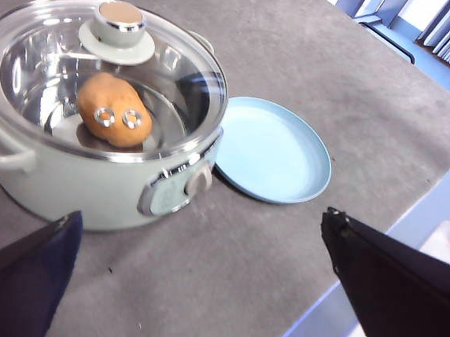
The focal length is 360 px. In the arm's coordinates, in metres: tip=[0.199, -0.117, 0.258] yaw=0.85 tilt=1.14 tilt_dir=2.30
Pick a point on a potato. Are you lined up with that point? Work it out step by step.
Potato: pixel (113, 109)
Where the gripper would land if it went straight down: below the picture
Gap right in the picture ≈ -0.058 m
Gap up in the picture ≈ 0.213 m
Picture right, in the arm's axes = (cos(yaw), sin(yaw)) = (cos(0.85), sin(0.85)) = (0.660, 0.751)
Picture up, in the arm's axes = (-sin(yaw), cos(yaw)) = (-0.751, 0.660)
Move = gap right × picture right + gap up × picture up = -0.058 × (0.660, 0.751) + 0.213 × (-0.751, 0.660) = (-0.198, 0.097) m
Target = tip + move = (0.199, -0.117) + (-0.198, 0.097) = (0.001, -0.020) m
Length of the move = √((-0.198)² + 0.097²) = 0.220 m
Lined up (within 0.02 m)? 0.220 ≥ 0.02, so no
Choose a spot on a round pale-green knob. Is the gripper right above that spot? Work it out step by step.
Round pale-green knob: pixel (120, 23)
Where the gripper would land if it went straight down: below the picture
Gap right in the picture ≈ -0.061 m
Gap up in the picture ≈ 0.226 m
Picture right, in the arm's axes = (cos(yaw), sin(yaw)) = (cos(0.85), sin(0.85)) = (0.660, 0.751)
Picture up, in the arm's axes = (-sin(yaw), cos(yaw)) = (-0.751, 0.660)
Move = gap right × picture right + gap up × picture up = -0.061 × (0.660, 0.751) + 0.226 × (-0.751, 0.660) = (-0.210, 0.103) m
Target = tip + move = (0.199, -0.117) + (-0.210, 0.103) = (-0.011, -0.014) m
Length of the move = √((-0.210)² + 0.103²) = 0.234 m
Lined up (within 0.02 m)? 0.234 ≥ 0.02, so no
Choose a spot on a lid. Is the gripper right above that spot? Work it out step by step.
Lid: pixel (104, 78)
Where the gripper would land if it went straight down: below the picture
Gap right in the picture ≈ -0.076 m
Gap up in the picture ≈ 0.259 m
Picture right, in the arm's axes = (cos(yaw), sin(yaw)) = (cos(0.85), sin(0.85)) = (0.660, 0.751)
Picture up, in the arm's axes = (-sin(yaw), cos(yaw)) = (-0.751, 0.660)
Move = gap right × picture right + gap up × picture up = -0.076 × (0.660, 0.751) + 0.259 × (-0.751, 0.660) = (-0.245, 0.114) m
Target = tip + move = (0.199, -0.117) + (-0.245, 0.114) = (-0.046, -0.003) m
Length of the move = √((-0.245)² + 0.114²) = 0.270 m
Lined up (within 0.02 m)? 0.270 ≥ 0.02, so no
